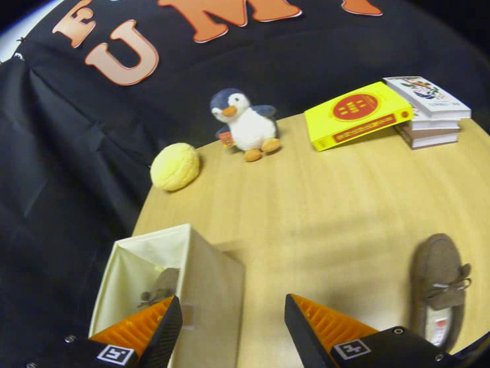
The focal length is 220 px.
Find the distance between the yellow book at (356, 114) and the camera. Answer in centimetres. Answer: 37.3 cm
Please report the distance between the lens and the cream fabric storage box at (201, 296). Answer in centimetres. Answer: 24.0 cm
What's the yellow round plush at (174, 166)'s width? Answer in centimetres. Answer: 15.3 cm
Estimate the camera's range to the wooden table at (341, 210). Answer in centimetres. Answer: 34.9 cm
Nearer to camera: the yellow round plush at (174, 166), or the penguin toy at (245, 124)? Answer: The penguin toy
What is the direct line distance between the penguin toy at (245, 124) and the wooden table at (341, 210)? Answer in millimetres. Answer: 329 mm
